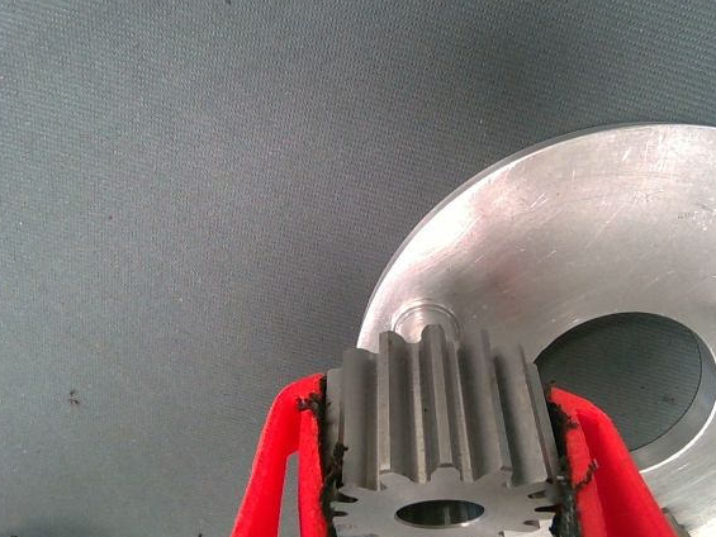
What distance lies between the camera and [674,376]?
128mm

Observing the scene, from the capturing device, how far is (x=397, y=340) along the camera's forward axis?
0.288ft

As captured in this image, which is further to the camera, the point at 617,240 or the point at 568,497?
the point at 617,240

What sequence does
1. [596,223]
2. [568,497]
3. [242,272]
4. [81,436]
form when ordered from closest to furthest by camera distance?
[568,497] → [596,223] → [242,272] → [81,436]

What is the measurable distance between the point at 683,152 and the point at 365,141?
0.070 meters

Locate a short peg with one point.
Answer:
[421, 317]

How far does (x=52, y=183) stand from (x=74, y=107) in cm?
2.0

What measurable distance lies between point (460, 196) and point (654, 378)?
76 millimetres

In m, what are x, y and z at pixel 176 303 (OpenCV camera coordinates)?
(-0.048, 0.009, 0.133)

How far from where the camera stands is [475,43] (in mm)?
107

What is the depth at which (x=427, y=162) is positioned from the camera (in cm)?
11.7

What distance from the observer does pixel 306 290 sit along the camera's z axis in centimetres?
12.9

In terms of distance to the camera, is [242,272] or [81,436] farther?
[81,436]

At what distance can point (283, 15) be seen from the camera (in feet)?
0.357

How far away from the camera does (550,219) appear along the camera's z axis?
10.9 cm

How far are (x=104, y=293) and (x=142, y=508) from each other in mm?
74

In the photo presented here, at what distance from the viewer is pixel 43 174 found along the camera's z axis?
124mm

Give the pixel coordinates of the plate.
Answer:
(577, 247)

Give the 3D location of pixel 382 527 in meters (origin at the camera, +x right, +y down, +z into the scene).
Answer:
(0.004, 0.046, 0.086)
